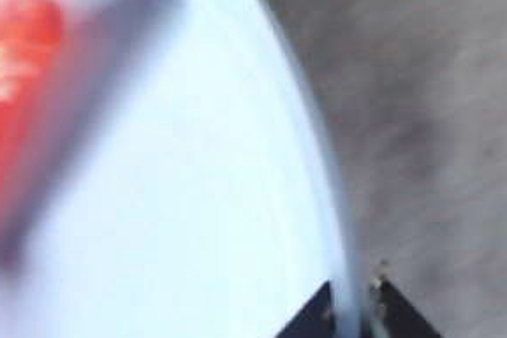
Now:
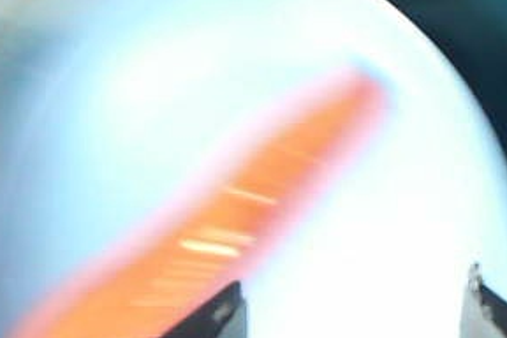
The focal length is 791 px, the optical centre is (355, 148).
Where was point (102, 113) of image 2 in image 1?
out of view
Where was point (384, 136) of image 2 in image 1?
out of view
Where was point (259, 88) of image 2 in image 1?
out of view
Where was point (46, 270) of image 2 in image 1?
out of view
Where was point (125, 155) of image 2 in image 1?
out of view
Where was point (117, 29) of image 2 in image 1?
out of view
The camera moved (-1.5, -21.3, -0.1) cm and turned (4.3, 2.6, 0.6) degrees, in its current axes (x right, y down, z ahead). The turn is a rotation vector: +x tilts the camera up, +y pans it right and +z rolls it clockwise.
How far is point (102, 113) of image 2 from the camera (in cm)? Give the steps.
Match in image 1: out of view, so can't triangulate
Estimated depth ≈ 27.1 cm
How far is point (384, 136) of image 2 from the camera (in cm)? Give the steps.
Match in image 1: out of view, so can't triangulate
Estimated depth ≈ 23.3 cm
